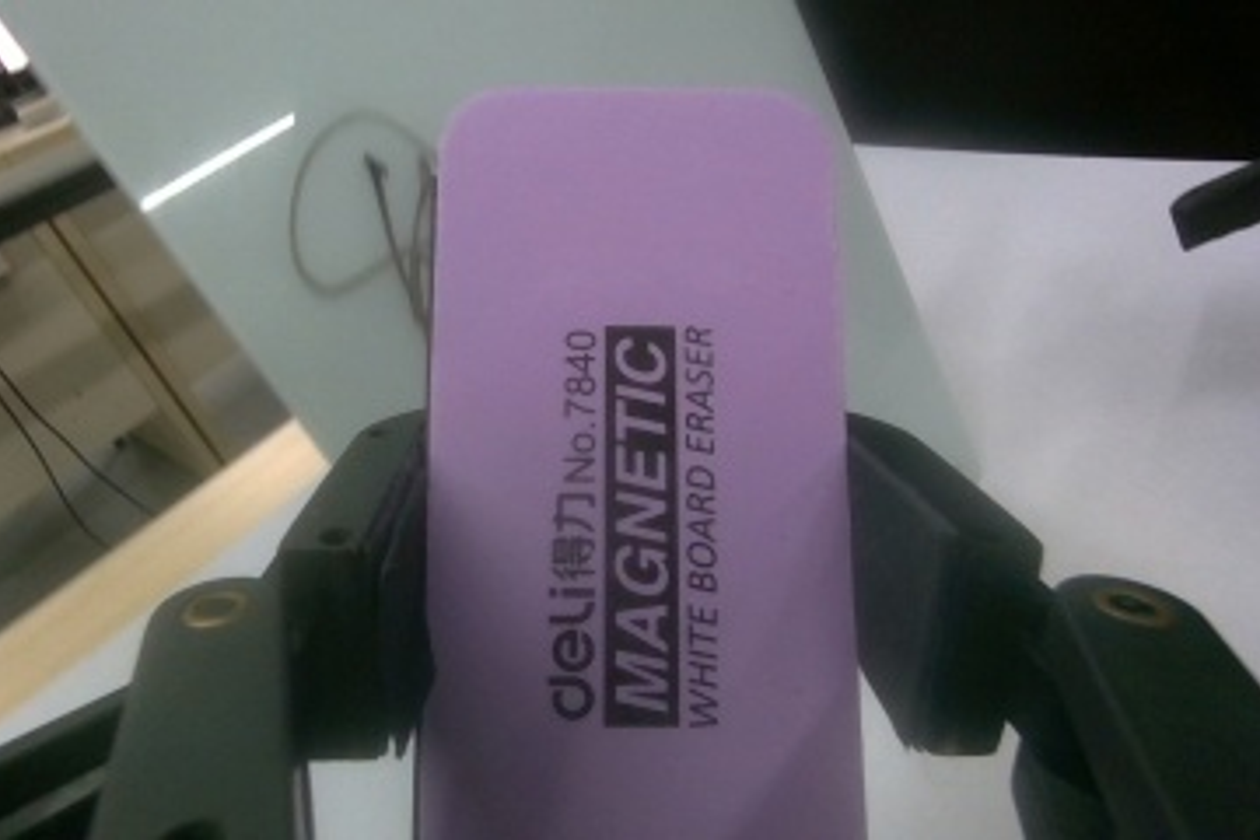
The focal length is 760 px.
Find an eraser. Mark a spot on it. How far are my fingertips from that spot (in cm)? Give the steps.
Where the fingertips would meet: pixel (618, 470), depth ≈ 11.4 cm
Eraser: pixel (642, 708), depth ≈ 8.4 cm
Ahead = object depth - fingertip depth = 8.4 - 11.4 = -3.0 cm
Right of the fingertips ≈ 0.0 cm
Down from the fingertips ≈ 2.5 cm
Distance = √(ahead² + right² + down²) = √((-3.0)² + 0.0² + 2.5²) = 3.9 cm
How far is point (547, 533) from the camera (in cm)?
8.6
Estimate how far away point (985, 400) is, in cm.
35.8
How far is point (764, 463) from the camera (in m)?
0.09
